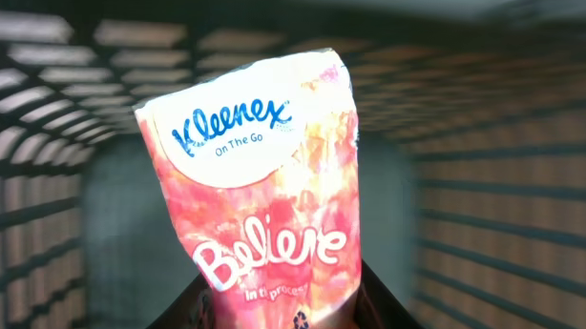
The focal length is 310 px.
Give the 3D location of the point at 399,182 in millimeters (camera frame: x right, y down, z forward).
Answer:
(130, 22, 379)

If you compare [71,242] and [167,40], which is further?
[71,242]

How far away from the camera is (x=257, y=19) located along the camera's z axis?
11.0 cm

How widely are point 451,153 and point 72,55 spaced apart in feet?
1.08

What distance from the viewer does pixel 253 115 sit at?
0.07 meters

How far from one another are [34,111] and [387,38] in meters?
0.19

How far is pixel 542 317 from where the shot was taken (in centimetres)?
25.3

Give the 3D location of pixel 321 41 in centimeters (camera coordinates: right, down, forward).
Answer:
(1.2, -5.2, 13.0)

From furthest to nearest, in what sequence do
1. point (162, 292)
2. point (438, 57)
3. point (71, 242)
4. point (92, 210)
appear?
1. point (162, 292)
2. point (92, 210)
3. point (71, 242)
4. point (438, 57)

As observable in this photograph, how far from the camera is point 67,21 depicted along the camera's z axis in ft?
0.34

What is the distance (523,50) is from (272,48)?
0.12m

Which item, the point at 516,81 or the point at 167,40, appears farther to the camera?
the point at 516,81

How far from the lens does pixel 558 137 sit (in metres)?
0.23

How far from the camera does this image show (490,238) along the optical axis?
29.4cm

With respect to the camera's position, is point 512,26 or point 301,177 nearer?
point 301,177

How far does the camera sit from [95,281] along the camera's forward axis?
0.28 meters

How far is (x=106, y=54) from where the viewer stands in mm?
127

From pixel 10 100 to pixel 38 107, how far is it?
1.8cm

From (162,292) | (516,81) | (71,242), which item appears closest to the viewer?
(516,81)

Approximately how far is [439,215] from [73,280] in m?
0.36

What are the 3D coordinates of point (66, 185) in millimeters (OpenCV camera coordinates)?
(-177, 16, 237)

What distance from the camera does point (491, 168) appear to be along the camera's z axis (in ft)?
0.95

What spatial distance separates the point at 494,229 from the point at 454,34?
0.23 meters
